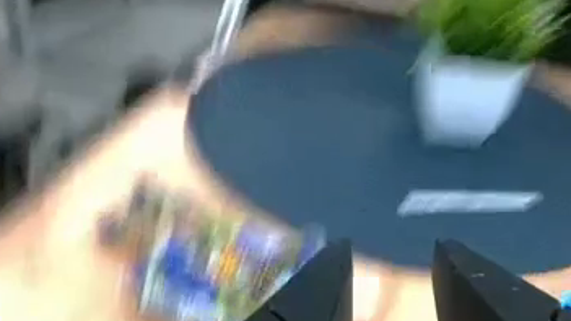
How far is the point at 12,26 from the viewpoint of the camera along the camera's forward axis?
7.455 feet

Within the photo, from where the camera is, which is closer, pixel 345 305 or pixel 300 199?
pixel 345 305

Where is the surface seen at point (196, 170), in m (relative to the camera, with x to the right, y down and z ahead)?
(-0.062, 0.007, 0.380)

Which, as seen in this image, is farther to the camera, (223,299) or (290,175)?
(290,175)

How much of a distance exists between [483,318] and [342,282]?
22 millimetres

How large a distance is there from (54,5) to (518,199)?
8.050 ft

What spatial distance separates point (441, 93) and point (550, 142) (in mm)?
130

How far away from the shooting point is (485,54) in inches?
14.44

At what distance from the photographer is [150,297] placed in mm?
258

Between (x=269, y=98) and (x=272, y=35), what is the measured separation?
15.7cm

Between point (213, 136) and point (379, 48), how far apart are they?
0.264 metres

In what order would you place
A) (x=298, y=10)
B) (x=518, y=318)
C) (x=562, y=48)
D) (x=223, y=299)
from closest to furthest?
(x=518, y=318), (x=223, y=299), (x=562, y=48), (x=298, y=10)

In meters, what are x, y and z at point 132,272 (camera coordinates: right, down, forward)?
(-0.076, 0.057, 0.273)

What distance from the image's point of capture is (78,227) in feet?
1.066

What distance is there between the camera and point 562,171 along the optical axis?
401 mm

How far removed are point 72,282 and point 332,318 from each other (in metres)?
0.253

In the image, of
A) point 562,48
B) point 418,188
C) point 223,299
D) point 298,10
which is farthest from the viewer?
point 298,10

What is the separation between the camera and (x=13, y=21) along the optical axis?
227.2cm

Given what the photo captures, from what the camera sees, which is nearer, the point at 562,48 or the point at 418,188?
the point at 418,188

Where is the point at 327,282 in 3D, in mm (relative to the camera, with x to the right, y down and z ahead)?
(7, 19, 82)

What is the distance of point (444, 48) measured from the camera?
374 mm

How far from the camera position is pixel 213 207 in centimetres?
34.6

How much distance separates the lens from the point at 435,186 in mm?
374
